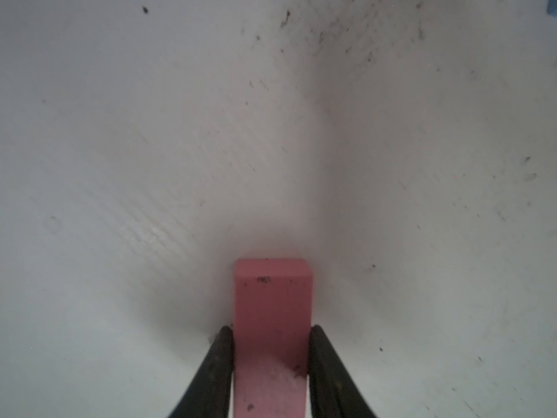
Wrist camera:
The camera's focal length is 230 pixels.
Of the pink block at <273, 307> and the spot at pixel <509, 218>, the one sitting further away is the spot at pixel <509, 218>.
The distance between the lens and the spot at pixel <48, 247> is 3.1 inches.
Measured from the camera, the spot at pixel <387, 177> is 3.7 inches away.
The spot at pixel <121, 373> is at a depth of 3.6 inches.
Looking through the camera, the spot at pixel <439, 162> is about 3.7 inches away.
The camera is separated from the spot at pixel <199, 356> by 3.8 inches.
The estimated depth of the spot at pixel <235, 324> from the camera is 3.2 inches.
